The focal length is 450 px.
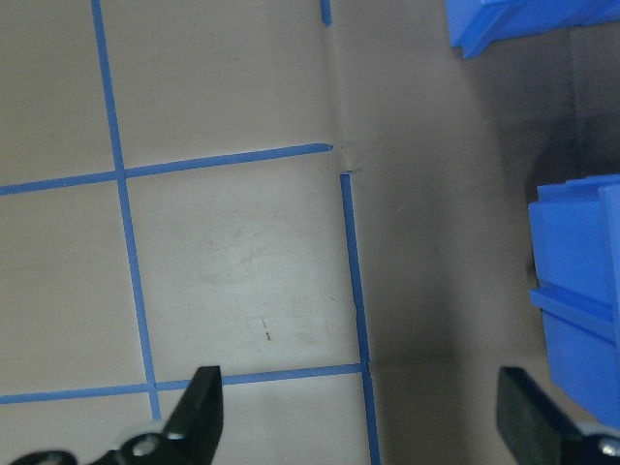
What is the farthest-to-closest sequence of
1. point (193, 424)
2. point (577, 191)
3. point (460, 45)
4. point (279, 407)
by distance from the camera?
point (279, 407), point (460, 45), point (577, 191), point (193, 424)

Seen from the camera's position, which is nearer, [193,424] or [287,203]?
[193,424]

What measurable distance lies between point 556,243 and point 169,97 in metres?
0.40

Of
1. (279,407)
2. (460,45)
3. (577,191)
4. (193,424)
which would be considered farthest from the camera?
(279,407)

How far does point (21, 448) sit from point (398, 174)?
0.54 metres

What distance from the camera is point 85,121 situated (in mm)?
488

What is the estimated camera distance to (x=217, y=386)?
0.455ft

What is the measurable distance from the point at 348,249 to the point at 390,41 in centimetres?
21.8

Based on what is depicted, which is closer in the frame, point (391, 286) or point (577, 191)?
point (577, 191)

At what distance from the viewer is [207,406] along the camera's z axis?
0.415 feet

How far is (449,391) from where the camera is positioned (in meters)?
0.48

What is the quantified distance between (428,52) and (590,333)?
29.9 cm

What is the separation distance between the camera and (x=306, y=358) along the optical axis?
1.609 ft

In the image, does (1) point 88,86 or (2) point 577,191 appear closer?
(2) point 577,191

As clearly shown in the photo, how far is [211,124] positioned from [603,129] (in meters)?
0.40

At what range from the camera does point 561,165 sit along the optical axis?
454 mm

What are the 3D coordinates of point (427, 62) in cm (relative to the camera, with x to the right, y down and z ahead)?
(11.6, -17.4, 45.6)

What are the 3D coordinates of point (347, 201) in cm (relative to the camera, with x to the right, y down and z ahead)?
(3.5, -3.3, 47.3)

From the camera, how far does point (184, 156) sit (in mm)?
483

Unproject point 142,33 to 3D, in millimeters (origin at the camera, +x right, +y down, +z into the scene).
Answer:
(-182, -212, 476)

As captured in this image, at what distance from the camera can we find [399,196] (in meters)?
0.47

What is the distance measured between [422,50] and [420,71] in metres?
0.02

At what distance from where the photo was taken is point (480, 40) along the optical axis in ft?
1.32
